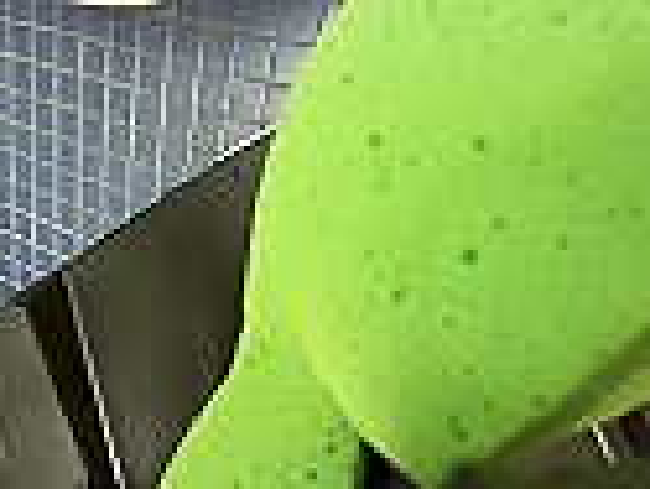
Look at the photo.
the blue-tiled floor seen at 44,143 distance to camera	29.4 inches.
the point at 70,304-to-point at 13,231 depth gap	14.9 inches.
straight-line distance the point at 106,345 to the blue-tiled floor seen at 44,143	19.0 inches.
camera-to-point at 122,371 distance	16.7 inches.
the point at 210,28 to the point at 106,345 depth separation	5.5 inches.
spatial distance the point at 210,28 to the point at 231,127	4.9 inches.
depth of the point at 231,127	23.2 inches.
